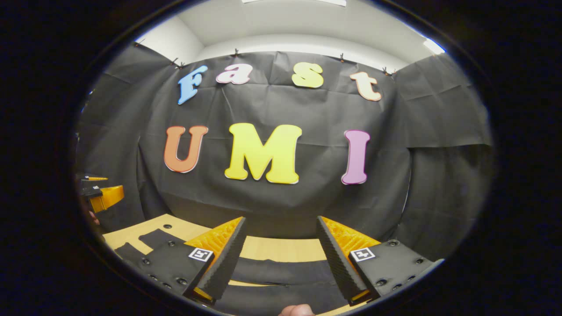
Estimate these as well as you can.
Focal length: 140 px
**Is distance camera to point 243,138 smaller than 29 cm? Format: JSON**
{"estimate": false}

**Where along the depth axis is point 318,142, counting from the camera (cm)? No need to be exact. Format: JSON**
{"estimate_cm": 65}

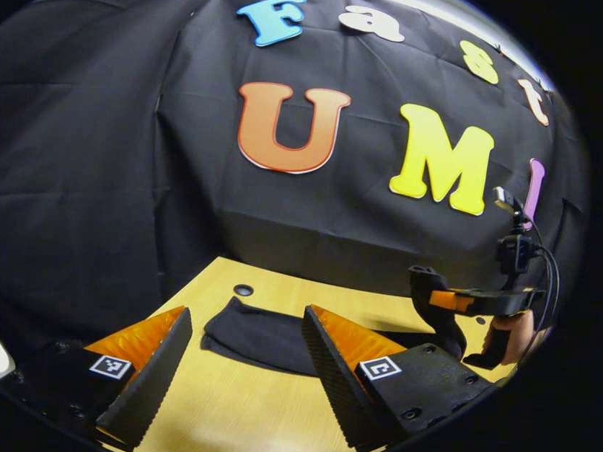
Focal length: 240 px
**Is distance camera to point 337,262 smaller than 120 cm? Format: JSON**
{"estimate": true}

**Where along the depth axis is point 256,256, counting from the camera (cm)? No need to be exact. Format: JSON**
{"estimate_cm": 69}

